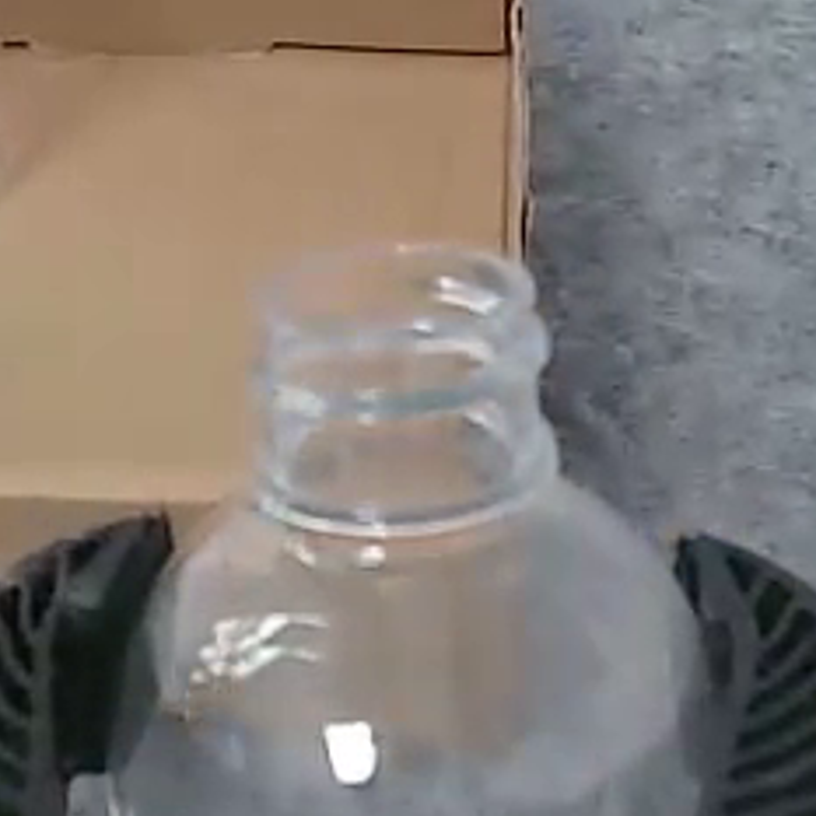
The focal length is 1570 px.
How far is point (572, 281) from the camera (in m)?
0.29
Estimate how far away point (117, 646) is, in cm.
11.5
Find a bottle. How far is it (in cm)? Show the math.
Location: (408, 789)
Edge pixels: (145, 665), (695, 665)
Apparent size = 695 - 145 = 550 px
Actual size ≈ 4.0 cm
Depth = focal length * actual size / apparent size = 1570 * 4.0 / 550 = 11.4 cm
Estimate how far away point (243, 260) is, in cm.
29.8
